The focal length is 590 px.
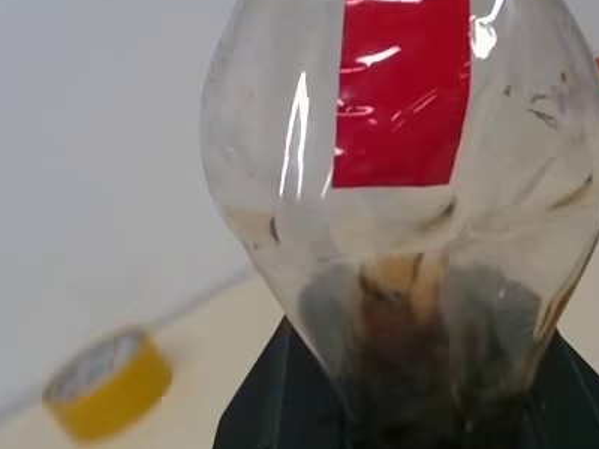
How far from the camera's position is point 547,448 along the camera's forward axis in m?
0.059

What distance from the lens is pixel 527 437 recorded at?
0.061 meters

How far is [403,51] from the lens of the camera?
5.8 cm

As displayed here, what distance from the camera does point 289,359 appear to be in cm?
7.1

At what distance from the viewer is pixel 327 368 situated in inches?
2.61

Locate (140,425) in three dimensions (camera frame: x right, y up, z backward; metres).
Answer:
(-0.107, -0.137, -0.414)

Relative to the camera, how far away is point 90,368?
44.4cm

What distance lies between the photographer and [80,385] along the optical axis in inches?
16.97

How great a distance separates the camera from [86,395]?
41.3cm

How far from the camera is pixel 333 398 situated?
0.213 feet
